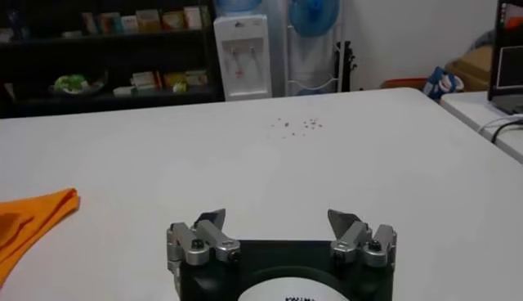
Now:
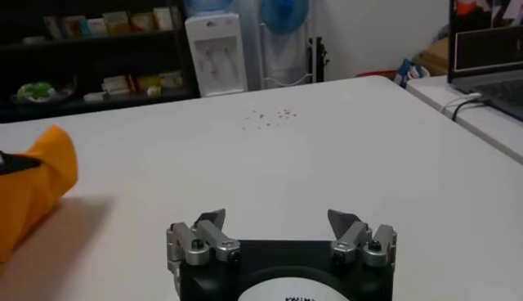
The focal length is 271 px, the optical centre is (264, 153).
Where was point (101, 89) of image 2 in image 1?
[130, 83]
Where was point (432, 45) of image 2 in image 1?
[468, 53]
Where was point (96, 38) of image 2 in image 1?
[128, 35]
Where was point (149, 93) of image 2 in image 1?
[175, 90]
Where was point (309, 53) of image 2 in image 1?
[336, 57]
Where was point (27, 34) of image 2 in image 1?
[66, 29]
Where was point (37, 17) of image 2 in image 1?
[76, 13]
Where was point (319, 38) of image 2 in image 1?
[348, 42]
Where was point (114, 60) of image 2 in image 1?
[144, 56]
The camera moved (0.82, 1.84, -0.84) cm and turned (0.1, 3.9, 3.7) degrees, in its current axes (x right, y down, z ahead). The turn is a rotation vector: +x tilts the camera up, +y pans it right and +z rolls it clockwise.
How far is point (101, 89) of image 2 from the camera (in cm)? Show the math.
Same point in image 1: (130, 83)
Lens distortion: small
With the camera's turn undone = (130, 83) rotated by (-0.1, -3.9, -3.7) degrees = (102, 91)
Shift in y = 91 - 89 = 2 px, too small to triangulate
Depth: about 192.6 cm
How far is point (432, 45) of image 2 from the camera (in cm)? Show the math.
Same point in image 1: (468, 53)
Lens distortion: small
With the camera's turn undone = (468, 53) rotated by (-0.1, -3.9, -3.7) degrees = (434, 46)
Shift in x = 434 - 432 = 2 px, too small to triangulate
Depth: about 186.3 cm
